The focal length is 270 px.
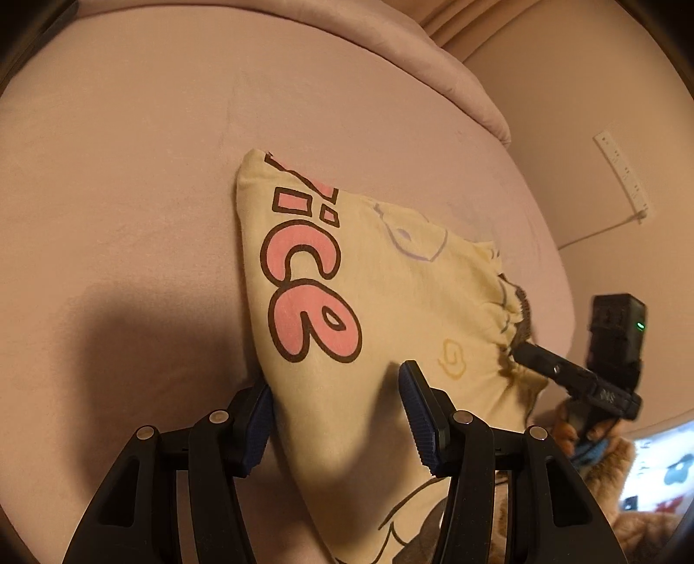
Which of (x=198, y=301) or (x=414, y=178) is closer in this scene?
(x=198, y=301)

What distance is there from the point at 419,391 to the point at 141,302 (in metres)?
0.11

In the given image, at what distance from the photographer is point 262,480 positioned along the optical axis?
8.5 cm

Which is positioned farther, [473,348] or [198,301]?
[473,348]

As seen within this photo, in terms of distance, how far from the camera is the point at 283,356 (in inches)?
3.79

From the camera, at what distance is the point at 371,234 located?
147 millimetres

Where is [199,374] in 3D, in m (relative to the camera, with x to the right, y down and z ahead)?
(-0.055, 0.030, 0.086)

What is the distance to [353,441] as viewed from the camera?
10.1 cm

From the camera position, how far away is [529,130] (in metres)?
0.80

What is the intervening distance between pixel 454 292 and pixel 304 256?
0.11 metres

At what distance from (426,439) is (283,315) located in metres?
0.07

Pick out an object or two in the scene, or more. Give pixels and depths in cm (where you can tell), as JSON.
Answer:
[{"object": "pants", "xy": [372, 303], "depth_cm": 13.3}, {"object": "power strip", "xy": [621, 175]}, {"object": "pink bed", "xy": [130, 196], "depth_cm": 8.7}, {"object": "patterned rug", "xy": [664, 481]}]

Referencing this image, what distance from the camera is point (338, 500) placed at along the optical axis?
89 mm

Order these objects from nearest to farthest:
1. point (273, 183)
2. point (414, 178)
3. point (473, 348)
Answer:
point (273, 183) < point (473, 348) < point (414, 178)

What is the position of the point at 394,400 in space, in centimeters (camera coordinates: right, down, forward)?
(2.3, 5.2, 12.2)

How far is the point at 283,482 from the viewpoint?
88 mm

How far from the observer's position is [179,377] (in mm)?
81

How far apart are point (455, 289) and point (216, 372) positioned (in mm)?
154
